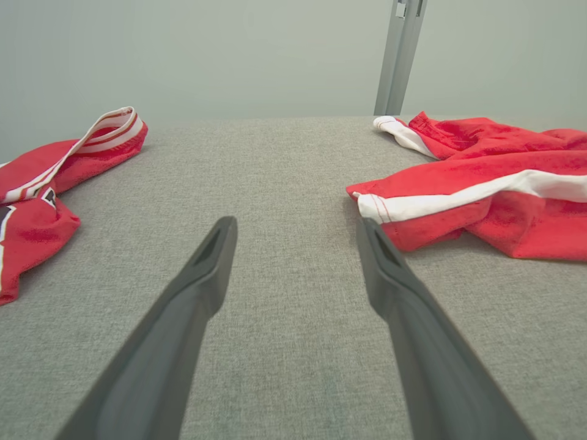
How far off is the jersey located at [25, 227] from whoever took this picture, in cm? A rough figure will do. -> About 20cm.
Estimate how far the garment located at [539, 201] lies from the jersey located at [25, 227] in the physical scene. I need it in cm. A rough figure will do. -> About 36cm.
How far from the camera would you say the garment located at [539, 201] is, in cm? A rough figure will do. -> About 21cm.
The point at [166, 115] — depth, in cm? A rough figure will do. -> About 68cm.
How much distance separates the camera from the point at [14, 369], in cm? A rough figure will do. -> About 16cm.
Which is nearer to us in this shot, the point at [268, 253] or the point at [210, 47]? -> The point at [268, 253].
